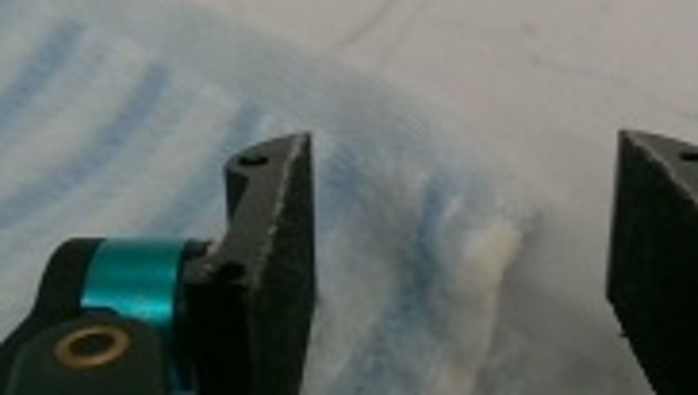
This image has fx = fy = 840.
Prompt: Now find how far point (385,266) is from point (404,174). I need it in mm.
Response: 15mm

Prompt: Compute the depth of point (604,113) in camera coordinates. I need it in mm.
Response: 122mm

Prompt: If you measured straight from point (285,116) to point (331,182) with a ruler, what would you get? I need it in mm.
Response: 15mm

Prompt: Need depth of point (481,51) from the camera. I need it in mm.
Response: 130mm

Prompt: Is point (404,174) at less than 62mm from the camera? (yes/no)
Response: no

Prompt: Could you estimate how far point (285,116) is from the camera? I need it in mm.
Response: 131mm

